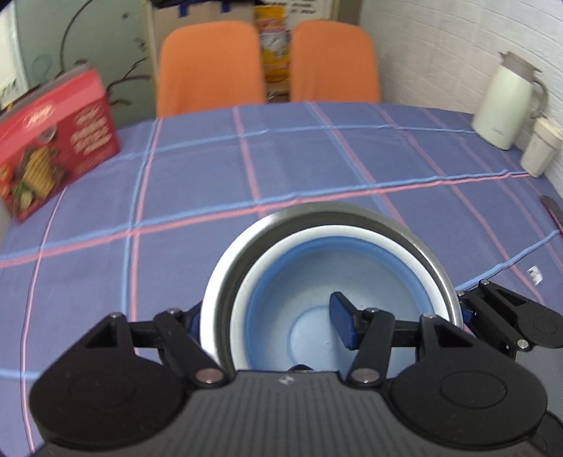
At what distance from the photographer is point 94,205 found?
296 mm

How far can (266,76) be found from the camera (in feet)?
3.626

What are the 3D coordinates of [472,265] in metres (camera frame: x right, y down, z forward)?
(0.231, 0.044, 0.259)

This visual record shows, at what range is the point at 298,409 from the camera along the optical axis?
0.159 feet

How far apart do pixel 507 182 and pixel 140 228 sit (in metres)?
0.637

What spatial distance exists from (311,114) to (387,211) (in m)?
0.261

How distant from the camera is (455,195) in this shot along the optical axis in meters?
0.341

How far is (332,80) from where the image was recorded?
2.858 feet

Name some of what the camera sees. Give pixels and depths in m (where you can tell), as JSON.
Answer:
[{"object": "blue bowl", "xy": [316, 282]}, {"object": "outer bowl", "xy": [394, 230], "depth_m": 0.133}, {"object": "red box", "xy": [56, 139]}]

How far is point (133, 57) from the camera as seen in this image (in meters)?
0.988

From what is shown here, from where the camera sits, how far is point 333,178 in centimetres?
34.3

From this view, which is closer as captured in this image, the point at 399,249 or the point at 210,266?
the point at 399,249

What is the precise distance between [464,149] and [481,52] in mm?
451

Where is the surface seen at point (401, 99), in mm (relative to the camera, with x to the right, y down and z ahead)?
(519, -565, 972)

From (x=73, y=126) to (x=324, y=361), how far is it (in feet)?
1.409

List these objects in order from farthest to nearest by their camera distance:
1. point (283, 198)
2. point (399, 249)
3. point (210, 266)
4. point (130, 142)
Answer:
point (130, 142) > point (283, 198) > point (210, 266) > point (399, 249)

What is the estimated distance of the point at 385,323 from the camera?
0.087 metres

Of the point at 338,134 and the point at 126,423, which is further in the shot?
the point at 338,134
